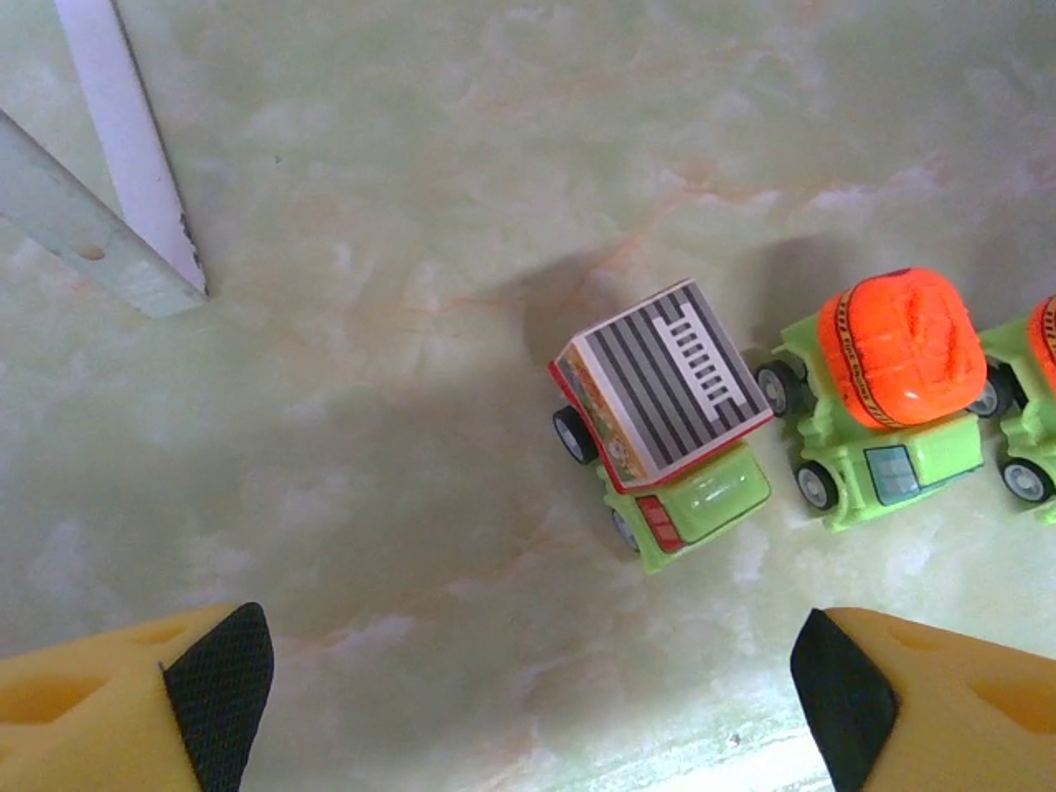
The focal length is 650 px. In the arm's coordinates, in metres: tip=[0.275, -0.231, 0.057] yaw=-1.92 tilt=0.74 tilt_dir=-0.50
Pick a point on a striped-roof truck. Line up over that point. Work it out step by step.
Striped-roof truck: at (669, 413)
Spot straight below the gripper: (509, 581)
Gap right in the picture ≈ 0.023 m
Gap up in the picture ≈ 0.030 m
Picture right, in the arm's axes = (cos(yaw), sin(yaw)) = (cos(-1.92), sin(-1.92)) = (-0.342, -0.940)
Picture up, in the arm's axes = (-sin(yaw), cos(yaw)) = (0.940, -0.342)
Move = gap right × picture right + gap up × picture up = 0.023 × (-0.342, -0.940) + 0.030 × (0.940, -0.342) = (0.020, -0.032) m
Target = tip + move = (0.275, -0.231) + (0.020, -0.032) = (0.295, -0.263) m
Length of the move = √(0.020² + (-0.032)²) = 0.038 m
Already lined up (within 0.02 m)? 0.038 ≥ 0.02, so no
